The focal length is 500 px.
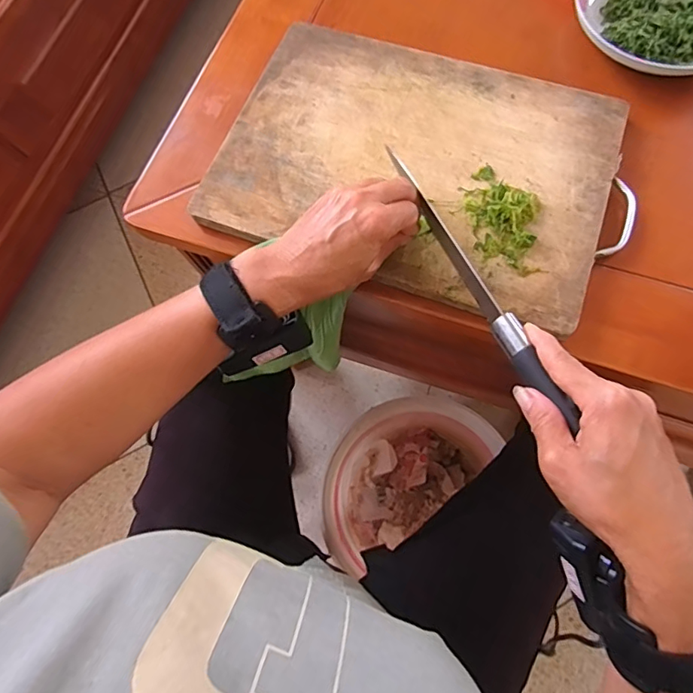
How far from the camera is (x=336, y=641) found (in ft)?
0.804

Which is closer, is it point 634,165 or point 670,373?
point 670,373

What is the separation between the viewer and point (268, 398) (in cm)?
59.0

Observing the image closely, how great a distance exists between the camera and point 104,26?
36.14 inches

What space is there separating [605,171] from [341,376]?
0.620 m

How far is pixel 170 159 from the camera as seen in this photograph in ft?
1.551

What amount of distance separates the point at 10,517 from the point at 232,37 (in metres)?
0.479

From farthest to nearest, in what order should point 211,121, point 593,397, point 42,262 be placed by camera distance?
point 42,262 > point 211,121 > point 593,397

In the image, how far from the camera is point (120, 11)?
0.937 m

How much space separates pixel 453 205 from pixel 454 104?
108 millimetres

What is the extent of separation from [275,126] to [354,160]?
0.277ft

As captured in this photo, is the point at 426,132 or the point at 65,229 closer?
the point at 426,132

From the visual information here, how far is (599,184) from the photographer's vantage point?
0.406m

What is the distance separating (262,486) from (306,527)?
1.182 ft

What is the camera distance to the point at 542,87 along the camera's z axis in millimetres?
437

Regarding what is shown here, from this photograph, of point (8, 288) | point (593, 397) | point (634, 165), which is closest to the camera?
point (593, 397)

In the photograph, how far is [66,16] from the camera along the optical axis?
841 millimetres

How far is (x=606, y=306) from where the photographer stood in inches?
15.50

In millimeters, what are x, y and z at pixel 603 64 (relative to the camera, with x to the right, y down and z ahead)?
(255, -280, 460)

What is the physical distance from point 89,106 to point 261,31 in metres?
0.582

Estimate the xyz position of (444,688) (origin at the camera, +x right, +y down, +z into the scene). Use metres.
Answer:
(0.045, 0.151, 0.238)

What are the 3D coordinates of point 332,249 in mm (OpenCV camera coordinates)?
(-8, -66, 334)

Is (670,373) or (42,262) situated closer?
(670,373)
